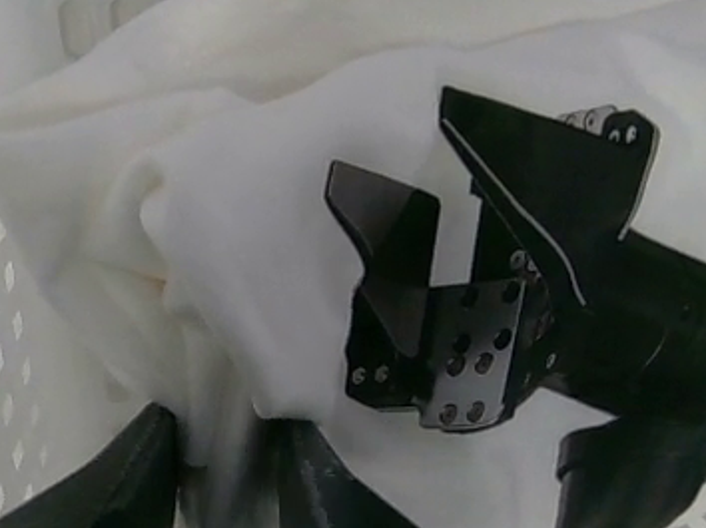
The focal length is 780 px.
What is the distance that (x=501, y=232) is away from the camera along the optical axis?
0.485ft

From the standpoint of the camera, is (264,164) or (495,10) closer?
(264,164)

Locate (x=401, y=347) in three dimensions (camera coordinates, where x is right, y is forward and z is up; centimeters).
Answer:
(0.9, 14.6, -1.6)

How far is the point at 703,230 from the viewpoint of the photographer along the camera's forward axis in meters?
0.17

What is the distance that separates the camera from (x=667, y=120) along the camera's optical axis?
0.16m

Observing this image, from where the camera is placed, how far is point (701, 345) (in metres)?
0.17

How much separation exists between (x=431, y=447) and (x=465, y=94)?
0.07 m

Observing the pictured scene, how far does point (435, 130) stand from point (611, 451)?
0.08 metres

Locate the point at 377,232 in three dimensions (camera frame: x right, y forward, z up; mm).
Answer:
(4, 139, 5)

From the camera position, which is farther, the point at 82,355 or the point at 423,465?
the point at 82,355

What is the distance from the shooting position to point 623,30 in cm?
16.4

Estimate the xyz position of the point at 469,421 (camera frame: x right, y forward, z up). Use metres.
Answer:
(0.023, 0.155, -0.031)

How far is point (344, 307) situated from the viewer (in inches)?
5.48

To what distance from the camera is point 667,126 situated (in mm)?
162

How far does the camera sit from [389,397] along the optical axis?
14.8cm

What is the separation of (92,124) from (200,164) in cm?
2.0

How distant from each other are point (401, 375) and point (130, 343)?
0.166 feet

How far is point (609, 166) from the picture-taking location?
15.5cm

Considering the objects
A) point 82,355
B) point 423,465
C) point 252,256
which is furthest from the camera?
point 82,355

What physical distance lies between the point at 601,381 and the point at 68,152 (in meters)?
0.11

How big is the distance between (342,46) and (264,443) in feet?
0.25

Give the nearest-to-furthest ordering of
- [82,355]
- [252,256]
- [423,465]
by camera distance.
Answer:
[252,256] < [423,465] < [82,355]

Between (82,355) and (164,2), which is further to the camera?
(82,355)
